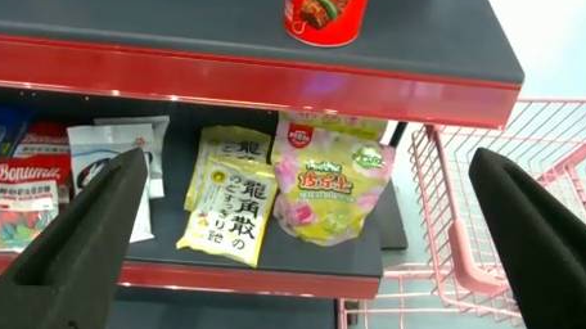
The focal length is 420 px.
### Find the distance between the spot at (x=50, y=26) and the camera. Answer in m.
0.321 m.

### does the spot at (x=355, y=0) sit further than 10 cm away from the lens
Yep.

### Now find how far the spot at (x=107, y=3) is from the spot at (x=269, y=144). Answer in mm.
476 mm.

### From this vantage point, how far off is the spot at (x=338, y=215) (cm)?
64.9 cm.

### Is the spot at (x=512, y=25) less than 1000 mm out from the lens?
Nope.

